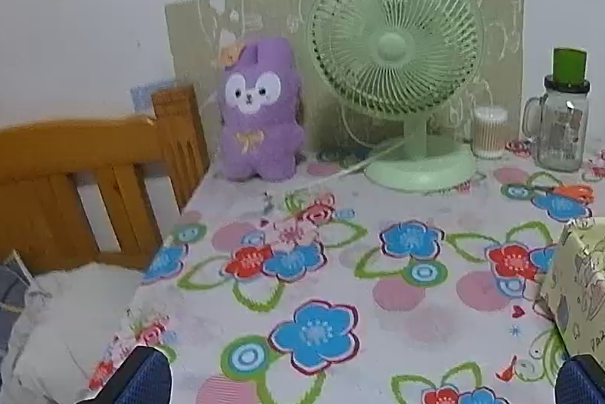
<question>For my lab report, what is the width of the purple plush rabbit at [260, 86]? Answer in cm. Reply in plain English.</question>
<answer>Maybe 11.7 centimeters.</answer>
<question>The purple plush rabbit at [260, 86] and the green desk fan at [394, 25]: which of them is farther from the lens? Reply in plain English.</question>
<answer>The purple plush rabbit is farther.</answer>
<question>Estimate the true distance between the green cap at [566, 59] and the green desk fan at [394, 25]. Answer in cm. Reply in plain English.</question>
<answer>Just about 27.6 centimeters.</answer>
